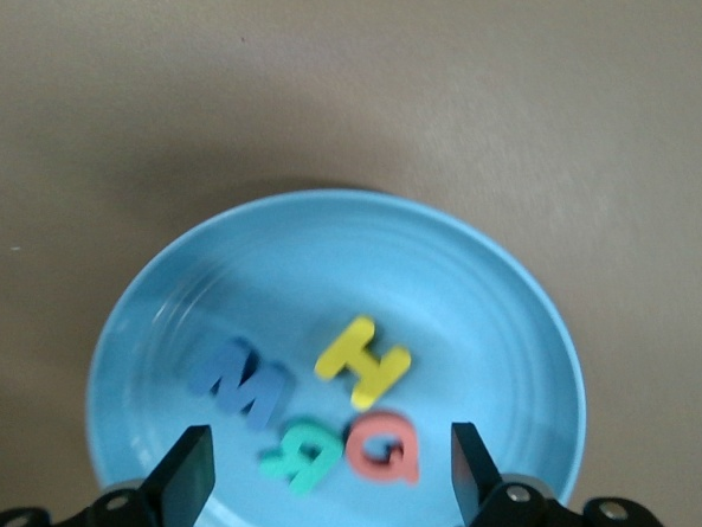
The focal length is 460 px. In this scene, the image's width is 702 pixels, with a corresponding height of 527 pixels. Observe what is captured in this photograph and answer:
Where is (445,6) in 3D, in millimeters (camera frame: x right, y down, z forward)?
(34, -94, 165)

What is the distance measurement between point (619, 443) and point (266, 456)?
15.8 cm

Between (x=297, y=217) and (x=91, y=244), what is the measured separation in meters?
0.091

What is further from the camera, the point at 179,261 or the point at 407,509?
the point at 407,509

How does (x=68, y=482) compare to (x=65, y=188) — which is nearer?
(x=65, y=188)

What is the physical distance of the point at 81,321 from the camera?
0.199 meters

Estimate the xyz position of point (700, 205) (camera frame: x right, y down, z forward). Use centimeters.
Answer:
(13.9, -2.3, 17.7)

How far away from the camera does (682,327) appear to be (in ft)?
0.618

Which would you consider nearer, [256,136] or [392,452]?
[256,136]

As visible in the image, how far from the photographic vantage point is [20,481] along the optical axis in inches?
8.62

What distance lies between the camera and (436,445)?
201 mm

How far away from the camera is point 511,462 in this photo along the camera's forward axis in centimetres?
19.8

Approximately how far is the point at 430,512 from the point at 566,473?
0.213 feet

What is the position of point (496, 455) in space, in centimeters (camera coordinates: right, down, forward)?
(6.5, 8.5, 20.0)

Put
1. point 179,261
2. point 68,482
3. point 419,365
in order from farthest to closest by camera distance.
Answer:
point 68,482 > point 419,365 > point 179,261

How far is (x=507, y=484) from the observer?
0.357ft

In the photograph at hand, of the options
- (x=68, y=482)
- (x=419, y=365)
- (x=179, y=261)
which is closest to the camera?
(x=179, y=261)

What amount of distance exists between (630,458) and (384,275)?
143 mm

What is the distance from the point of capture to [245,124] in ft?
0.583

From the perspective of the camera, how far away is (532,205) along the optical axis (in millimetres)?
180

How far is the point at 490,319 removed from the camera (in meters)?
0.184

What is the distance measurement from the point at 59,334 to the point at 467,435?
0.576ft

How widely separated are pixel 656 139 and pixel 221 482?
232mm
